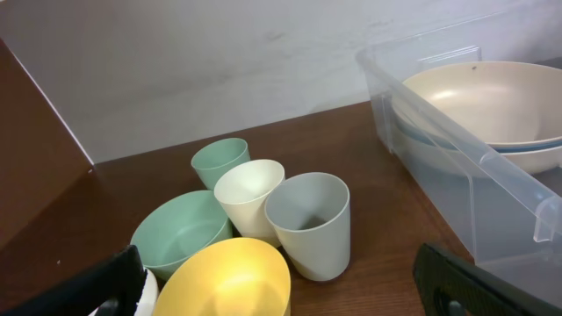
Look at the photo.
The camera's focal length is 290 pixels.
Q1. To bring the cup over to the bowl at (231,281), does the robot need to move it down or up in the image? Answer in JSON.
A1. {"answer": "down"}

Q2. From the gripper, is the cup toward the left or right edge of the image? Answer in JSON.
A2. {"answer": "right"}

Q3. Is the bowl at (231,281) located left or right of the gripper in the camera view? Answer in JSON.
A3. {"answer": "left"}

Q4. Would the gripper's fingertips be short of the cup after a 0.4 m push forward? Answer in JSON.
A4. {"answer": false}

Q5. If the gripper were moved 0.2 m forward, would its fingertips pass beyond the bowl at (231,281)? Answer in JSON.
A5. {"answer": true}

